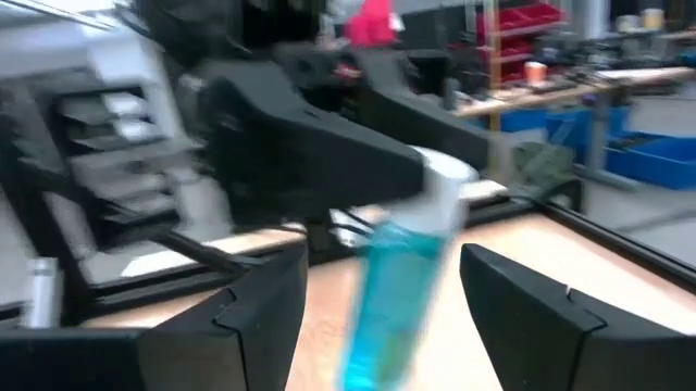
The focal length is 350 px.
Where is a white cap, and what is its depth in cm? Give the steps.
Pixel: (431, 213)
Opposite edges: (414, 230), (451, 157)
Apparent span = √((451 - 414)² + (230 - 157)²) = 82 px
Physical span ≈ 2.4 cm
Distance from the camera = focal length · physical span / apparent span = 350 · 2.4 / 82 = 10.2 cm
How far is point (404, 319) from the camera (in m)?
0.113
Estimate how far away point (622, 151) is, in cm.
247.9
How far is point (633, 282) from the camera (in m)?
0.389
